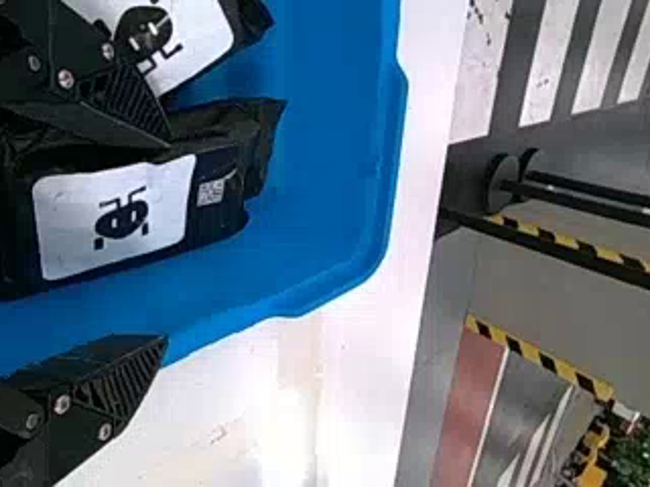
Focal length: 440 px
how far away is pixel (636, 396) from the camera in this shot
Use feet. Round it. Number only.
7
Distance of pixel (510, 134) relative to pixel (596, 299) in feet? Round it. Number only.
3
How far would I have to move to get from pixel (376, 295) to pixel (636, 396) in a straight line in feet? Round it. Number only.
7
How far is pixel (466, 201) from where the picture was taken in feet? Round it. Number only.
7
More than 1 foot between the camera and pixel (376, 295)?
Yep.
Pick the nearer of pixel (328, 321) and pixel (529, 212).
pixel (328, 321)
